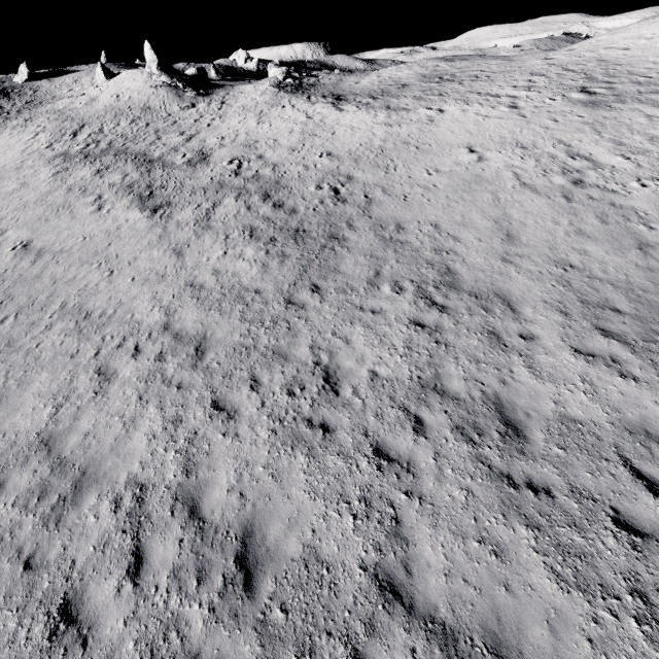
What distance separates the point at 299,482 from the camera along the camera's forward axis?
6.51 m

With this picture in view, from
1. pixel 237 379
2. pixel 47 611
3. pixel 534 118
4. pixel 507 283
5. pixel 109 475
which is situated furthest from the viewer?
pixel 534 118

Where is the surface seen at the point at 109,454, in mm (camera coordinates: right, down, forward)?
(-4949, 2817, 7418)

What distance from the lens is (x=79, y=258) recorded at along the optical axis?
14.3 meters

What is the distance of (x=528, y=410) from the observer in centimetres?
725

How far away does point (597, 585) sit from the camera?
194 inches

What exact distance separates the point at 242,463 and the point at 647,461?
784 centimetres

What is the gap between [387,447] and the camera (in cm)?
688

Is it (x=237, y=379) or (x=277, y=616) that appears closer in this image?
(x=277, y=616)

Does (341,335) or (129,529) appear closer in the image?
(129,529)

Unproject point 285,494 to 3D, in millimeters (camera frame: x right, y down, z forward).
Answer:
(-845, 3192, 6363)

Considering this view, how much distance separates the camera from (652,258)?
10.7 meters

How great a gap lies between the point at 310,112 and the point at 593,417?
2960 centimetres

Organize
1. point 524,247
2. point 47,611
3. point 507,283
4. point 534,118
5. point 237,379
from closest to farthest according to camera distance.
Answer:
point 47,611 < point 237,379 < point 507,283 < point 524,247 < point 534,118

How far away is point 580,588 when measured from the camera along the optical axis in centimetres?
491

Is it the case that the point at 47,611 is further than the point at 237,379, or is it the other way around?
the point at 237,379

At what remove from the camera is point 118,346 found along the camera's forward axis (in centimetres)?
1011

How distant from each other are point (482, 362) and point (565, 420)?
6.76 feet

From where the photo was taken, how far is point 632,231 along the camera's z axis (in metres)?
11.9

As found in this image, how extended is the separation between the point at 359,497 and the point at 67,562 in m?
5.33

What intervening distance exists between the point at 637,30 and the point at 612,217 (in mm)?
29047

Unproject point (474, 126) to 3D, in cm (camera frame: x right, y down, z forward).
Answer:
(909, -1278, 2070)

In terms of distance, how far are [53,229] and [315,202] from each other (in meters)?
13.5
